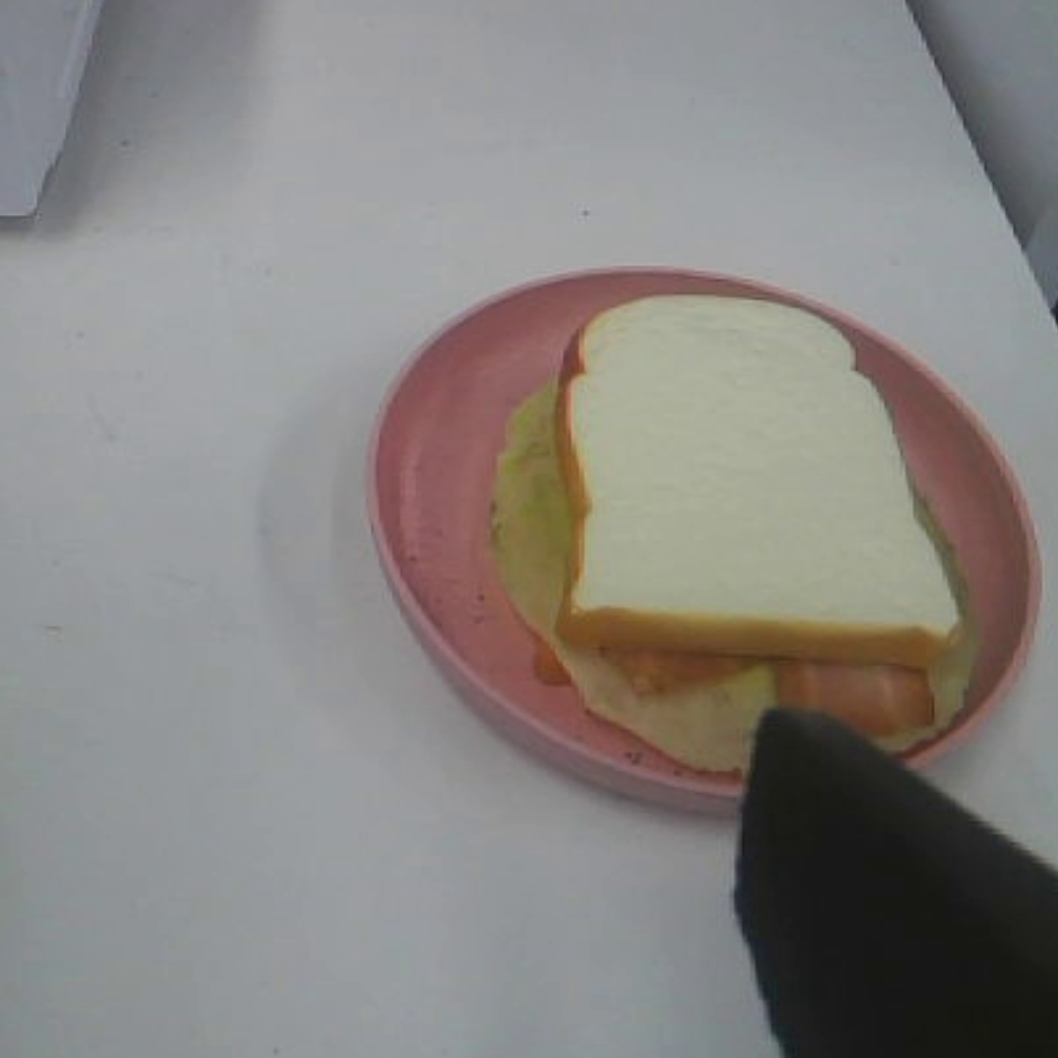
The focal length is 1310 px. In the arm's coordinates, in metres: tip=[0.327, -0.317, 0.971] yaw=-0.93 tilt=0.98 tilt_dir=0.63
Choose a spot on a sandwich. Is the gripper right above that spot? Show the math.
Sandwich: pixel (730, 501)
Where the gripper would land: below the picture
Offset right in the picture ≈ 0.121 m
Offset up in the picture ≈ 0.171 m
Picture right, in the arm's axes = (cos(yaw), sin(yaw)) = (cos(-0.93), sin(-0.93)) = (0.598, -0.802)
Picture up, in the arm's axes = (-sin(yaw), cos(yaw)) = (0.802, 0.598)
Move = offset right × picture right + offset up × picture up = 0.121 × (0.598, -0.802) + 0.171 × (0.802, 0.598) = (0.210, 0.005) m
Goal = tip + move = (0.327, -0.317) + (0.210, 0.005) = (0.537, -0.312) m
Length of the move = √(0.210² + 0.005²) = 0.210 m
Lined up (within 0.02 m)? 0.210 ≥ 0.02, so no
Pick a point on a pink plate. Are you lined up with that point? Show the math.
Pink plate: pixel (425, 519)
Where the gripper would land: below the picture
Offset right in the picture ≈ 0.035 m
Offset up in the picture ≈ 0.189 m
Picture right, in the arm's axes = (cos(yaw), sin(yaw)) = (cos(-0.93), sin(-0.93)) = (0.598, -0.802)
Picture up, in the arm's axes = (-sin(yaw), cos(yaw)) = (0.802, 0.598)
Move = offset right × picture right + offset up × picture up = 0.035 × (0.598, -0.802) + 0.189 × (0.802, 0.598) = (0.173, 0.085) m
Goal = tip + move = (0.327, -0.317) + (0.173, 0.085) = (0.500, -0.232) m
Length of the move = √(0.173² + 0.085²) = 0.193 m
Lined up (within 0.02 m)? 0.193 ≥ 0.02, so no
